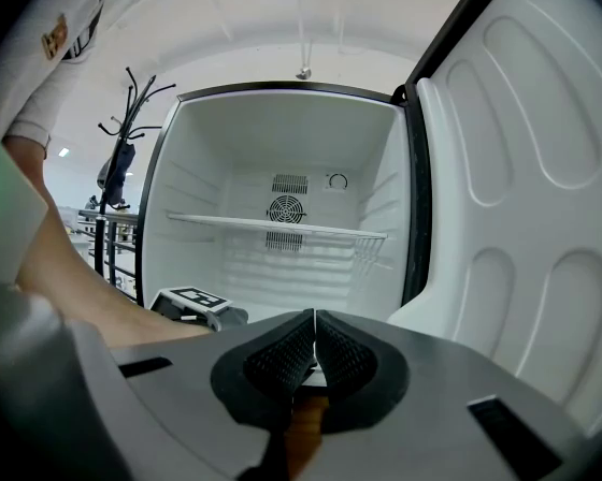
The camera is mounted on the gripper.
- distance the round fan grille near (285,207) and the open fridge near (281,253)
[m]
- about 0.117 m
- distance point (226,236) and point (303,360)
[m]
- about 0.389 m
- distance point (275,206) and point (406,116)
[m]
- about 0.338 m
